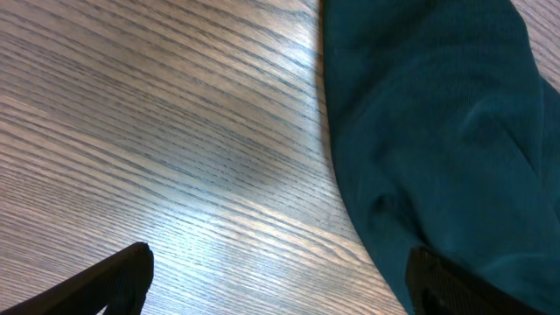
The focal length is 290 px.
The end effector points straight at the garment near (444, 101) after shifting 4.2 inches to the right and 1.0 inches up.
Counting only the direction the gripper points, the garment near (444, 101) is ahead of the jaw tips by 4.3 inches.
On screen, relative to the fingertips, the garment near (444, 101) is higher.
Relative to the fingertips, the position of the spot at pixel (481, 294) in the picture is lower.
